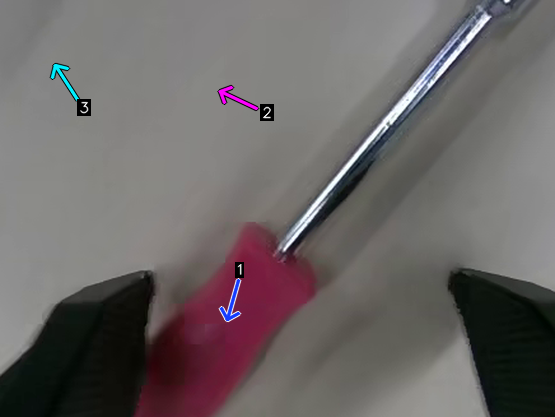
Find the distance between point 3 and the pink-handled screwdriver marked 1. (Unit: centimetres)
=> Around 6.2 cm, point to point.
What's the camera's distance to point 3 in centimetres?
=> 10.3 cm, roughly.
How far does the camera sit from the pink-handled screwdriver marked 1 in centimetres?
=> Depth: 10.1 cm.
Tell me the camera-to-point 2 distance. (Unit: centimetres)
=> It's roughly 10.0 cm from the lens.
